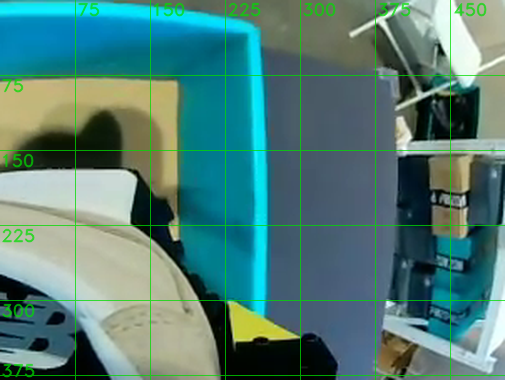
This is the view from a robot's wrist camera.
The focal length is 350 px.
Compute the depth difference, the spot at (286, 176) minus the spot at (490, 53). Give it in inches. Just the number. -52.3
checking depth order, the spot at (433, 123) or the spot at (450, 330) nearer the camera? spot at (450, 330)
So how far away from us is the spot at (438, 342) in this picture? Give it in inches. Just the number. 46.4
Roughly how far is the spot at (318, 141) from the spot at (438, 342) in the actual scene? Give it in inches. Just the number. 48.4
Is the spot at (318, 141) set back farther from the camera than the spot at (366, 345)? no
